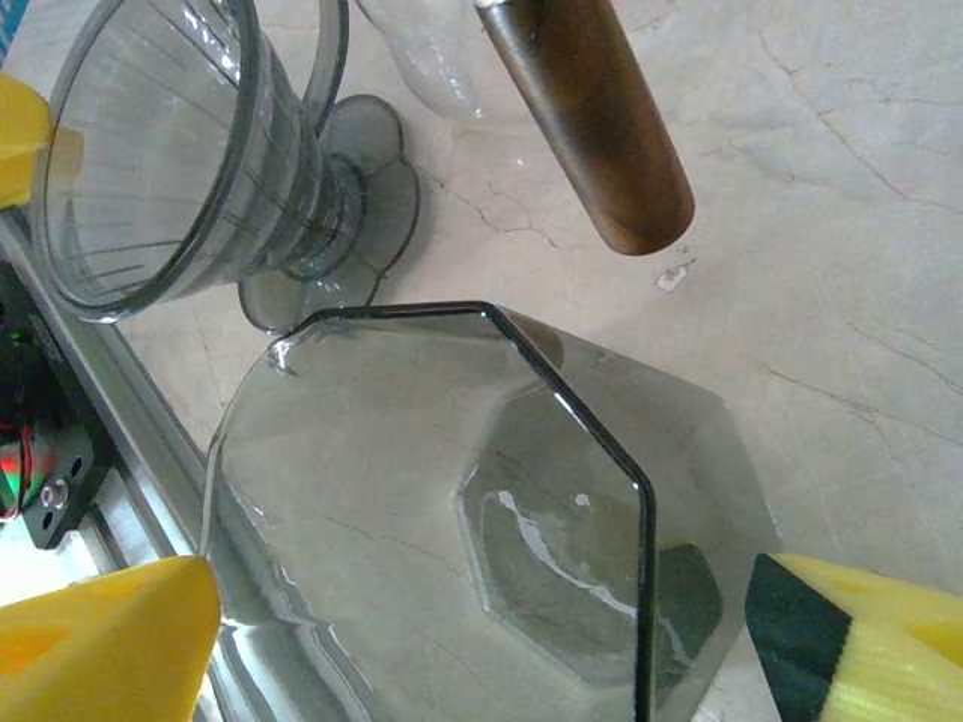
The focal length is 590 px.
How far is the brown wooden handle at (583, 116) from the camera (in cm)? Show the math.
Physical size ≈ 2.0 cm
Opposite edges: (546, 137), (645, 83)
Size in pixels = √((645 − 546)² + (137 − 83)²) = 113 px
Depth = focal length × physical size ÷ size in pixels = 590 × 2.0 ÷ 113 = 10.4 cm
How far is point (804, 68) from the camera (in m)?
0.152
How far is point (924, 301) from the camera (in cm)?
13.2
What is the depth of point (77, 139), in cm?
18.6
